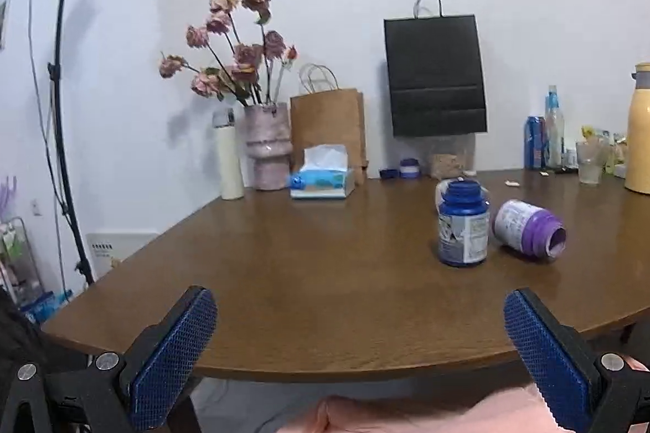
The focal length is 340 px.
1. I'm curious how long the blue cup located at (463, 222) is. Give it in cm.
10.8 cm.
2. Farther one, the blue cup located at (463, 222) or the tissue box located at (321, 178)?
The tissue box.
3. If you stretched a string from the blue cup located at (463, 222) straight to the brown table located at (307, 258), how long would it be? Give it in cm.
21.7 cm.
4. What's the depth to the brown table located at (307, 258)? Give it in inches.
18.3 in.
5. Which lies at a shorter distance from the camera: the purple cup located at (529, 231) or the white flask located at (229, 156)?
The purple cup.
